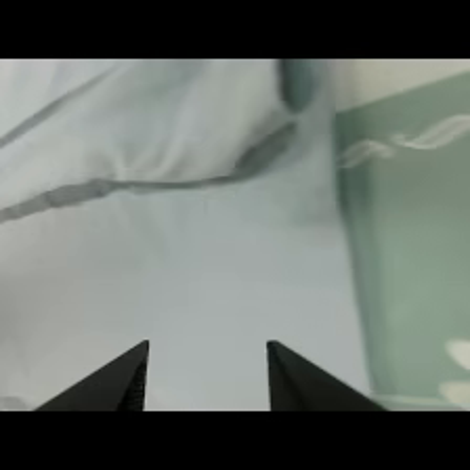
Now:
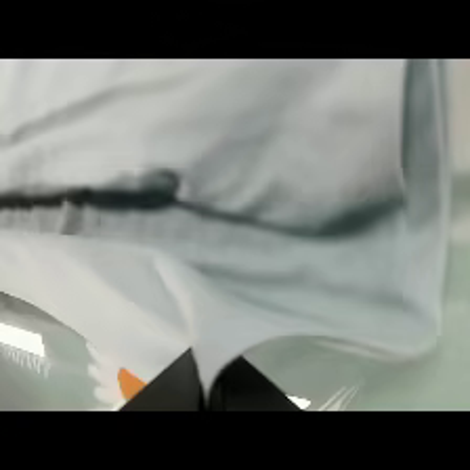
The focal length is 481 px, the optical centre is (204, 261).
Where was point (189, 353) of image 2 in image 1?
on the gripper
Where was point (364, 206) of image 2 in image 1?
[268, 144]
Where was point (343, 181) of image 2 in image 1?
[247, 124]
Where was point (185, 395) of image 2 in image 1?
on the gripper
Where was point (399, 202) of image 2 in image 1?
[295, 133]
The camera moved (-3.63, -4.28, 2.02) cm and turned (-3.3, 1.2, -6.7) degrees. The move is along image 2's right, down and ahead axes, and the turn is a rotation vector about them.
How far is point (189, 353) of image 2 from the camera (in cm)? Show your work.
In image 1: it moves with the camera, so can't triangulate
Depth by eye ≈ 17.8 cm
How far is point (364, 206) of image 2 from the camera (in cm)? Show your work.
In image 1: (268, 144)
Lens distortion: small
With the camera's turn undone = (268, 144) rotated by (3.3, -1.2, 6.7) degrees = (274, 122)
Parallax in x = 274 − 364 = -90 px
Pixels from centre = 274 − 204 = 70 px
Depth = (focal length × move right − pixels from centre × move ahead) ÷ parallax = (481 × (-3.63) − 70 × 2.02) ÷ (-90) = (-1746.03 − 141.4) ÷ (-90) = -1887.43 ÷ (-90) = 21.0 cm
